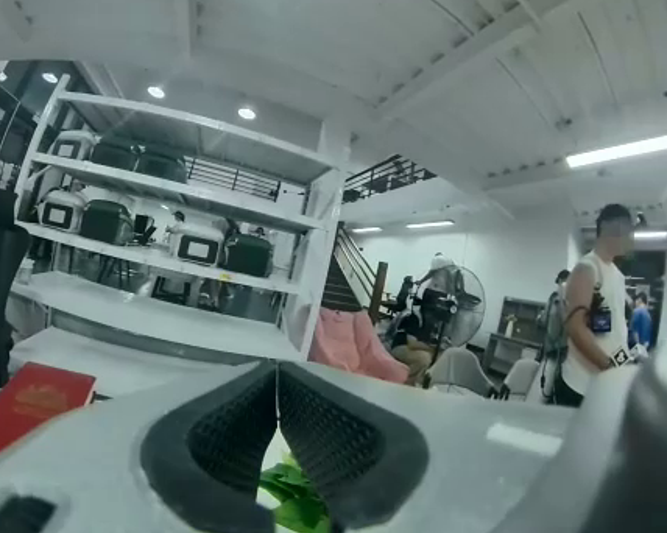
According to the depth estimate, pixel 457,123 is 2.26 metres from the camera.
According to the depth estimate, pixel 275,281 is 1.35 metres from the camera.
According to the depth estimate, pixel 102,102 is 0.73 metres from the camera.
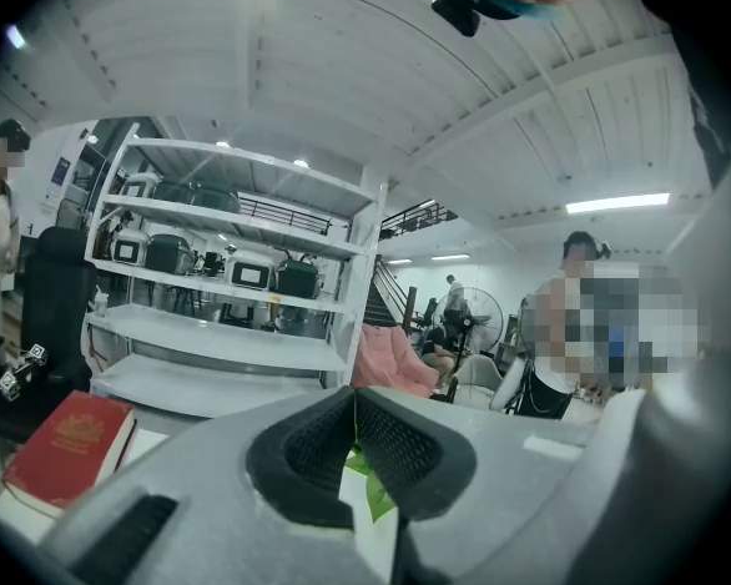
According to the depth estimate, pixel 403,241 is 5.67 metres from the camera.
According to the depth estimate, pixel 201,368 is 1.31 metres from the camera.
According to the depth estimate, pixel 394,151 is 1.98 metres from the camera.
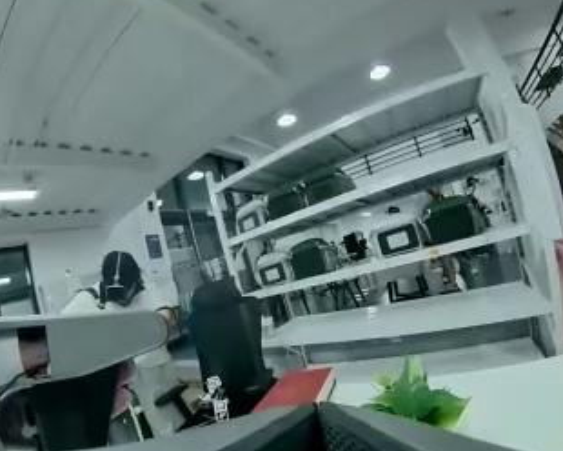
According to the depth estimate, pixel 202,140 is 3.04 metres from the camera.
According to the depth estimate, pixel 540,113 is 4.53 metres from the camera.
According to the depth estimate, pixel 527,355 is 1.21 metres from the camera.
